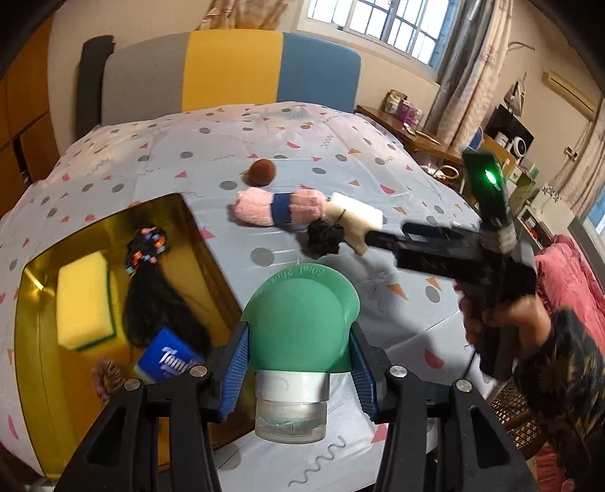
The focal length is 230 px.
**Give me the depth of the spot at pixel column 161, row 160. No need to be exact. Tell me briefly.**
The distance between the lens and the spot at pixel column 161, row 160 is 40 centimetres.

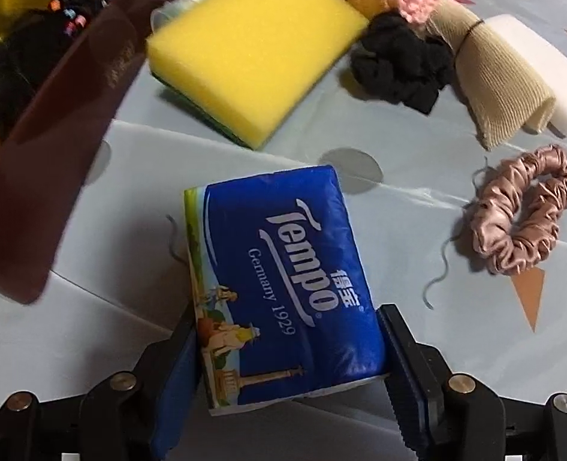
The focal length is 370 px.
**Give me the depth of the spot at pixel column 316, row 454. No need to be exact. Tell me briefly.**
The distance between the lens and the spot at pixel column 316, row 454 is 11 centimetres.

